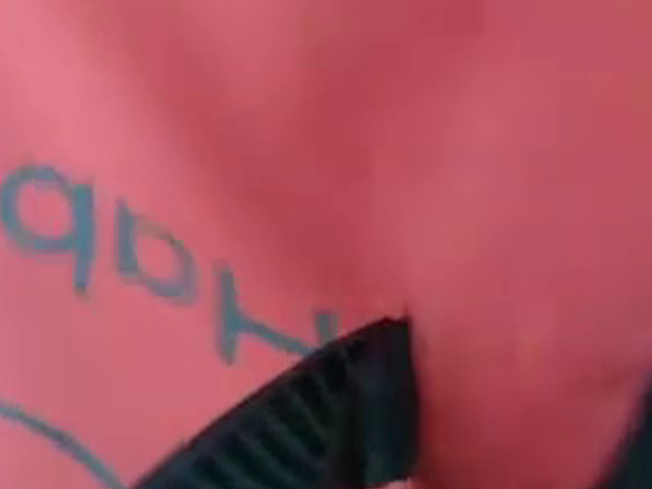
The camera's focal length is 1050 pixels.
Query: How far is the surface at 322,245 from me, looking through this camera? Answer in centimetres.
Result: 14.6 cm
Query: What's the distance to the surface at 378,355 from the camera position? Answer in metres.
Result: 0.127 m
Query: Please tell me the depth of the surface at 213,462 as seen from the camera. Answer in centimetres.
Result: 10.6 cm
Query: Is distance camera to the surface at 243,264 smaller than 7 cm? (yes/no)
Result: No
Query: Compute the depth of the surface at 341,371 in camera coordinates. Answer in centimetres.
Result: 12.4 cm
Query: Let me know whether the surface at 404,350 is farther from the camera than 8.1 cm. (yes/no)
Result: Yes
